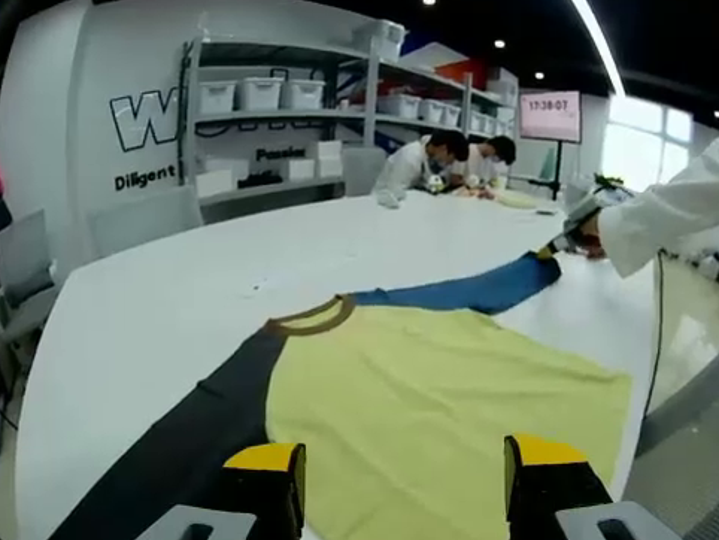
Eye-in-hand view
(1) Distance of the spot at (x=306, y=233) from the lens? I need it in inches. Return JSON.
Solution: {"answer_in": 33.2}
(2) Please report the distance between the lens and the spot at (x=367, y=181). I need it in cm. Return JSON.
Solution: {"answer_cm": 226.5}
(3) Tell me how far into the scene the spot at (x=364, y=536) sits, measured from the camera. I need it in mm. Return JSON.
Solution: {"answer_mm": 166}
